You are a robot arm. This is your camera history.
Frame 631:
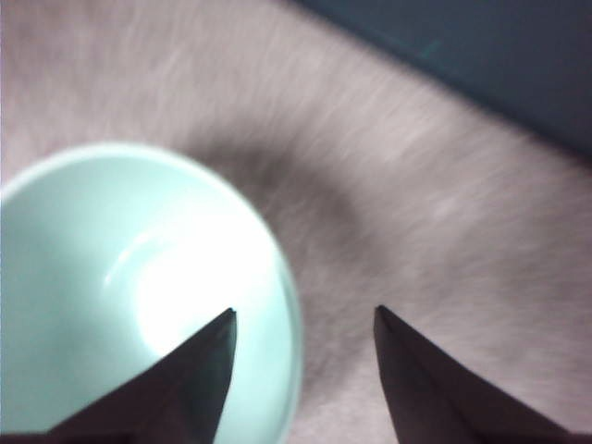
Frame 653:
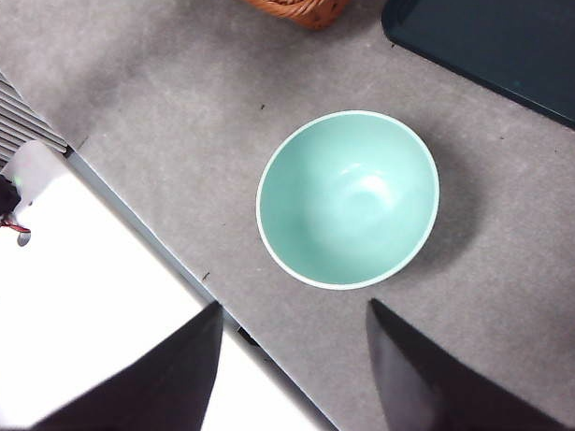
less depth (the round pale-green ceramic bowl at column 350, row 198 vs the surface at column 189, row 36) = the round pale-green ceramic bowl at column 350, row 198
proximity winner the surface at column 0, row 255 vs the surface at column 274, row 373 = the surface at column 274, row 373
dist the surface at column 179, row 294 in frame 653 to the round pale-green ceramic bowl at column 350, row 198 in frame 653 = 16.5 centimetres
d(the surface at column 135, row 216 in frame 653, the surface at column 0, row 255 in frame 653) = 17.0 centimetres
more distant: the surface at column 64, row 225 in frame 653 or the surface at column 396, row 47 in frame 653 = the surface at column 64, row 225 in frame 653
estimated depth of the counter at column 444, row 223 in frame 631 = 16.5 centimetres
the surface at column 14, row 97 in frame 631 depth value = 19.7 centimetres
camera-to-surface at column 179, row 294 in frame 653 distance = 35.8 centimetres
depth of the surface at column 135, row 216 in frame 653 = 40.3 centimetres
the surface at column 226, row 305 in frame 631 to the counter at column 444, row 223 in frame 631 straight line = 9.5 centimetres
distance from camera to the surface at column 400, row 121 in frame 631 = 16.9 centimetres
